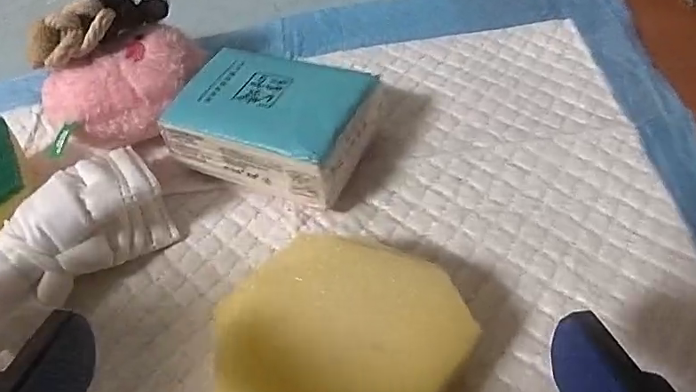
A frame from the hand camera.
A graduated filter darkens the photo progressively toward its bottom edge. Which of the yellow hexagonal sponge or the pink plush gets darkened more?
the yellow hexagonal sponge

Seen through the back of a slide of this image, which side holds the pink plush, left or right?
right

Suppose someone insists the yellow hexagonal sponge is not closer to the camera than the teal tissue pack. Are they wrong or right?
wrong

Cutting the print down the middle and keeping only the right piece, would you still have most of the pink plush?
no

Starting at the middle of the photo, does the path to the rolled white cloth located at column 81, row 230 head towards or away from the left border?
towards

